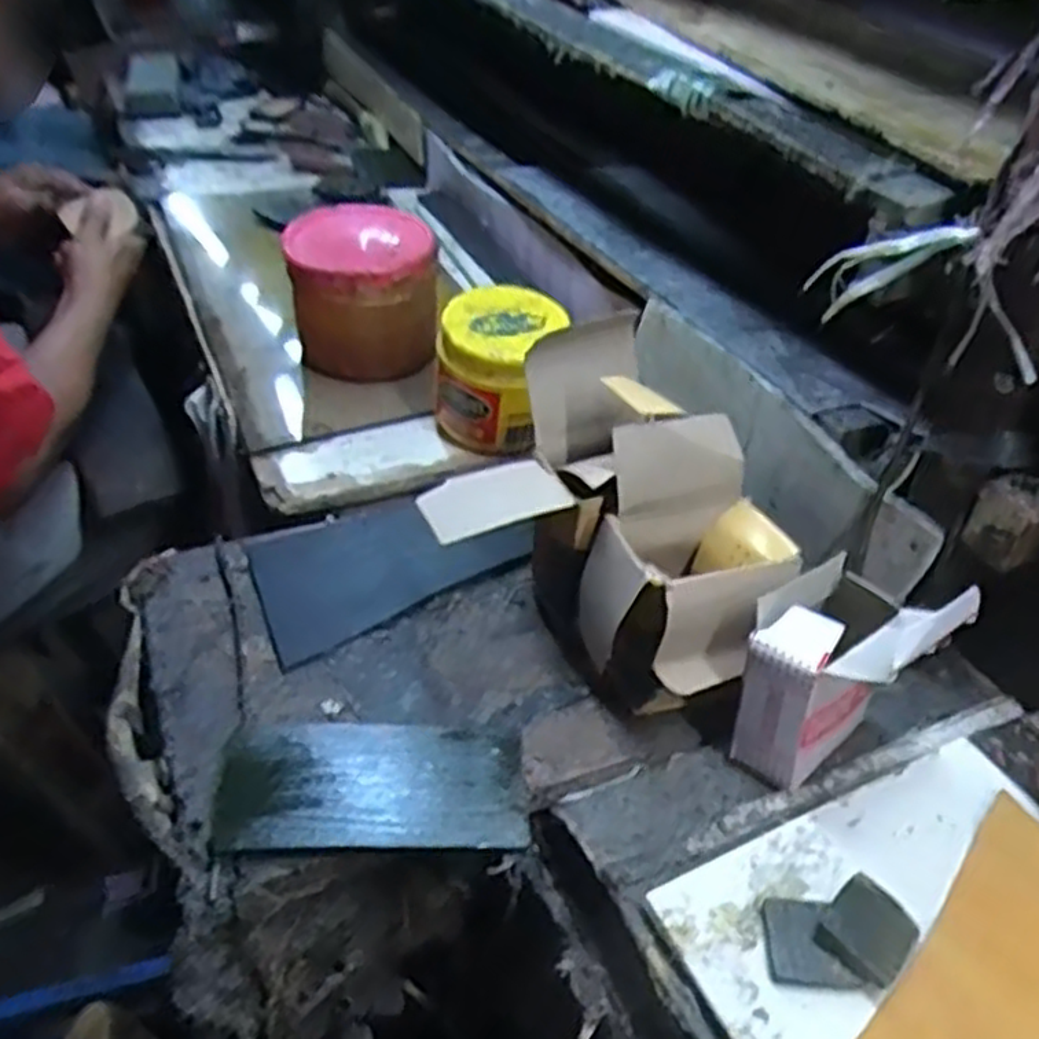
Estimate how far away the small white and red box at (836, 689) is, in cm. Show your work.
Endpoints: (767, 781), (975, 585)
Physical size ≈ 13.9 cm
Size in the image = √((975 − 767)² + (781 − 585)²) = 286 px
Focal length ≈ 920 px
Distance = focal length × physical size / size in the image = 920 × 13.9 / 286 = 44.7 cm
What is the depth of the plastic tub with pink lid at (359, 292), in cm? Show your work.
Endpoints: (362, 203), (362, 383)
Physical size ≈ 14.5 cm
Size in the image = 383 − 203 = 180 px
Distance = focal length × physical size / size in the image = 920 × 14.5 / 180 = 74.1 cm
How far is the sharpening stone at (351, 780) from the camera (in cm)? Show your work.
Endpoints: (215, 794), (527, 792)
Physical size ≈ 15.3 cm
Size in the image = √((527 − 215)² + (794 − 792)²) = 312 px
Distance = focal length × physical size / size in the image = 920 × 15.3 / 312 = 45.1 cm
